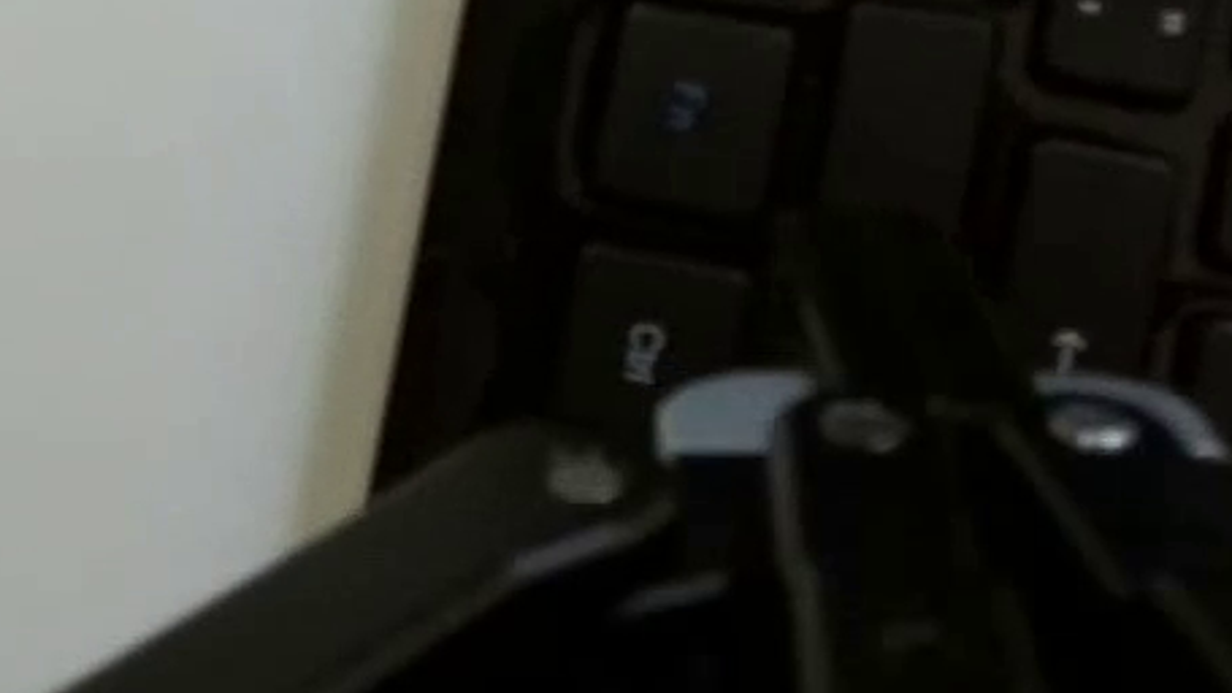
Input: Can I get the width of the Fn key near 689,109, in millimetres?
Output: About 17 mm.
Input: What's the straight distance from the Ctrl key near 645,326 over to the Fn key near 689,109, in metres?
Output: That's roughly 0.021 m.
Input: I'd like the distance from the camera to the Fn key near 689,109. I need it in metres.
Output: Close to 0.192 m.
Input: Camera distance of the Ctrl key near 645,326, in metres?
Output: 0.192 m from the camera.
